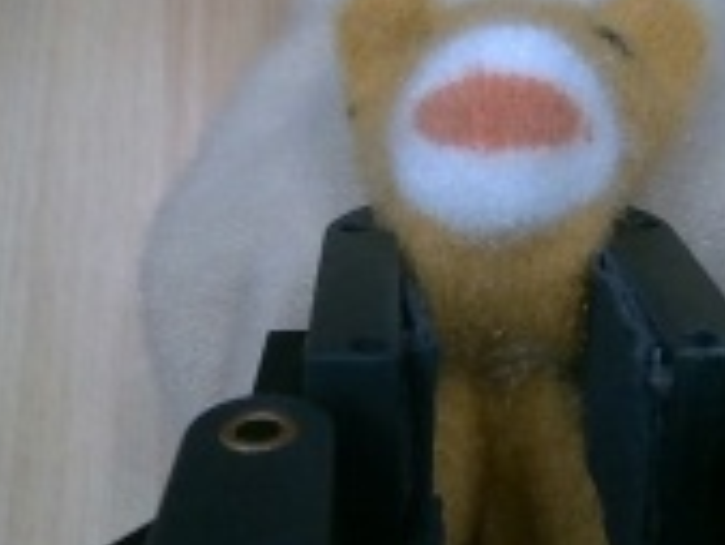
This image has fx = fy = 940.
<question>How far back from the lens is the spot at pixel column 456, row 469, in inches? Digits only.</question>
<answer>3.5</answer>
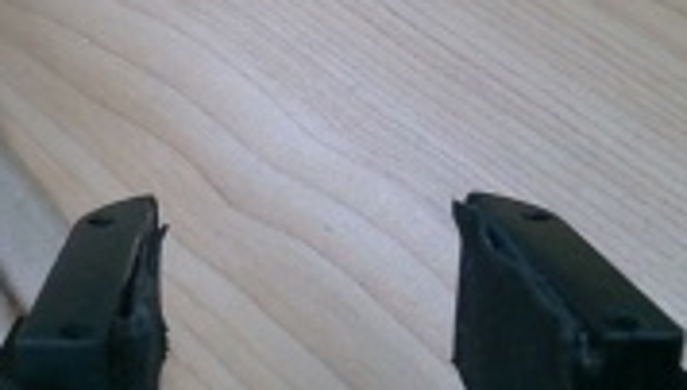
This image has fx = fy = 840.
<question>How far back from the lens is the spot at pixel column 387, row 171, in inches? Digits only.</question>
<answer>8.2</answer>
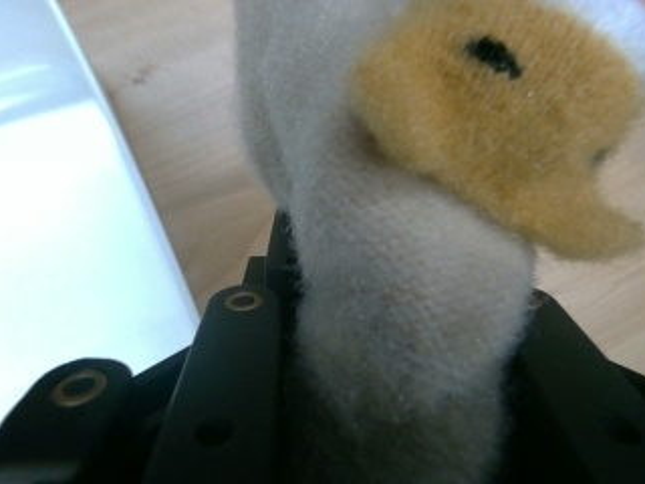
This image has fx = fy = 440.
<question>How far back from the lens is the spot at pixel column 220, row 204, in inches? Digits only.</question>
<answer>9.9</answer>
